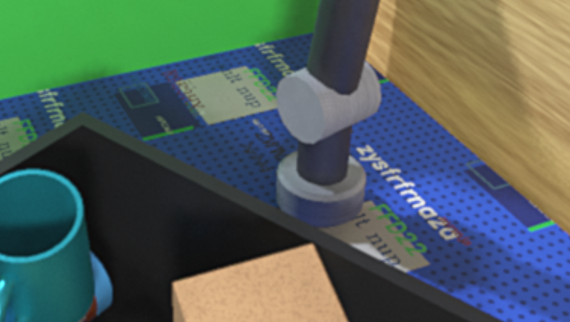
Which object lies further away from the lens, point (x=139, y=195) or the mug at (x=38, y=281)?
Point (x=139, y=195)
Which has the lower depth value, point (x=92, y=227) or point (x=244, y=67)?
Point (x=92, y=227)
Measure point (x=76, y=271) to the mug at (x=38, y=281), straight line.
27 mm
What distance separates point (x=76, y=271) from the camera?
553 mm
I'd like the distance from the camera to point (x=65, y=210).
577 mm
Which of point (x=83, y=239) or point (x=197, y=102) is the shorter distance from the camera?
Point (x=83, y=239)
